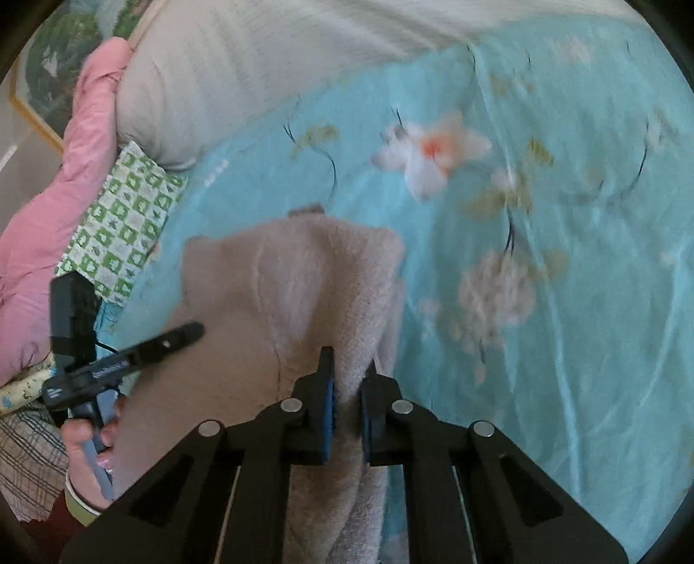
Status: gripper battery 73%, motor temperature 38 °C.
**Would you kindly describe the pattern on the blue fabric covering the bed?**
It has a floral pattern with pale blossoms, leaves and thin dark stems.

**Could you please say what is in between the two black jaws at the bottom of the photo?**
A fuzzy greyish-beige cloth is between the two black jaws.

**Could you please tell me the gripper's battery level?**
The gripper's battery level is 73%.

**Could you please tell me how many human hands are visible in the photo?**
One hand.

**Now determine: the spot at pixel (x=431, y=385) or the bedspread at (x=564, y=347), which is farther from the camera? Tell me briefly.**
It would be the spot at pixel (x=431, y=385).

